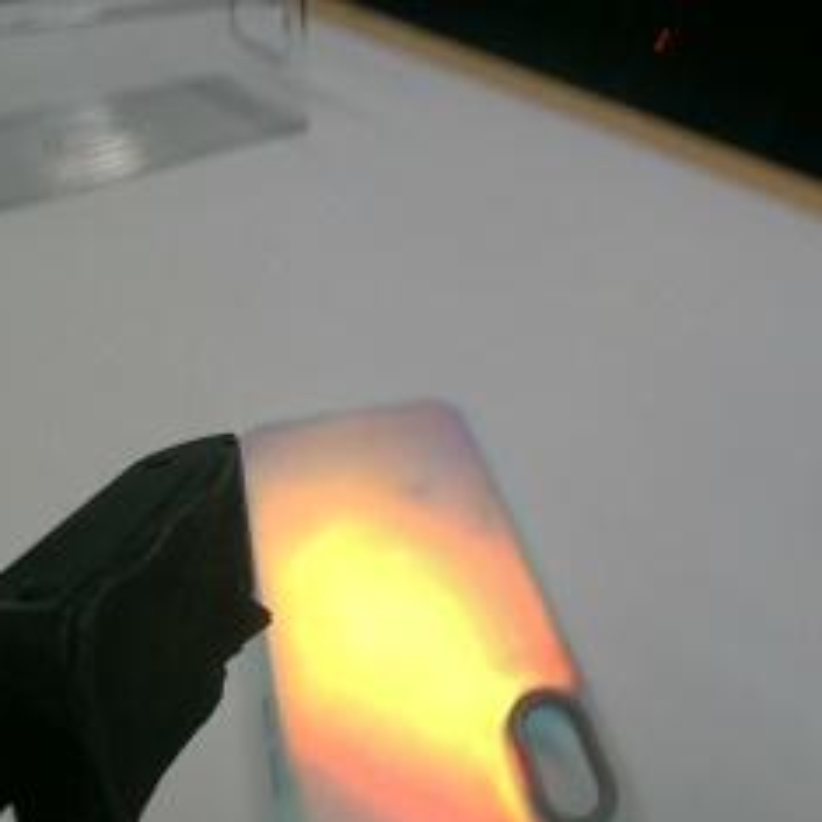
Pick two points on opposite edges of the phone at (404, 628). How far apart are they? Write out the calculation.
Physical size ~ 7.2 cm
Endpoints: (270, 640), (549, 616)
Size in pixels = sqrt((549 - 270)**2 + (640 - 616)**2) = 280 px
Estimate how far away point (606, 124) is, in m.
0.45
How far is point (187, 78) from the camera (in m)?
0.42
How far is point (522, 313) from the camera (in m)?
0.30
